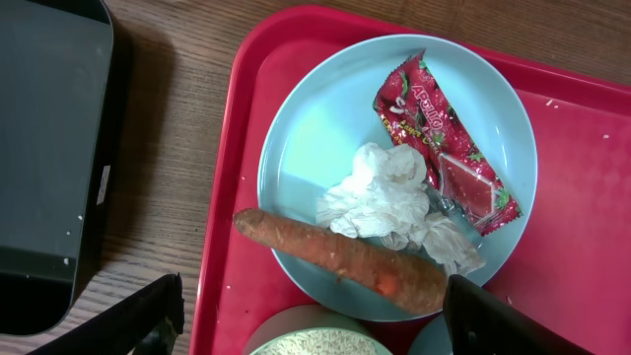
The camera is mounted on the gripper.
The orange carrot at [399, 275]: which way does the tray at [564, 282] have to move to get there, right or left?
left

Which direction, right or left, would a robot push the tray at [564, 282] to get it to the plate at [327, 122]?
left

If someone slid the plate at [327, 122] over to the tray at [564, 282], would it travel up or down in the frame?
down

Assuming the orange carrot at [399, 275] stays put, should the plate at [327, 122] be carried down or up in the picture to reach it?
down

